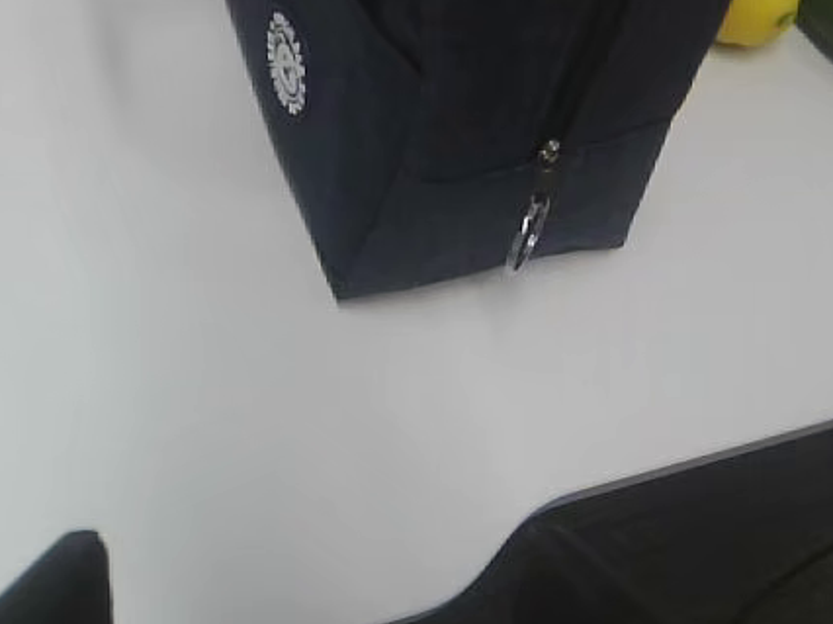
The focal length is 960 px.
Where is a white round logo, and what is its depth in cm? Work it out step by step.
Location: (288, 71)
Edges: (278, 12), (295, 114)
Span in pixels = √((295 − 278)² + (114 − 12)²) = 103 px
True span ≈ 3.4 cm
Distance = focal length × true span ÷ span in pixels = 960 × 3.4 ÷ 103 = 31.7 cm
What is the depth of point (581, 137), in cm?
28.8
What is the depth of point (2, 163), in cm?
38.5
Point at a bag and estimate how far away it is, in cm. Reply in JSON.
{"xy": [472, 71], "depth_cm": 25.0}
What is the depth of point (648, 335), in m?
0.368
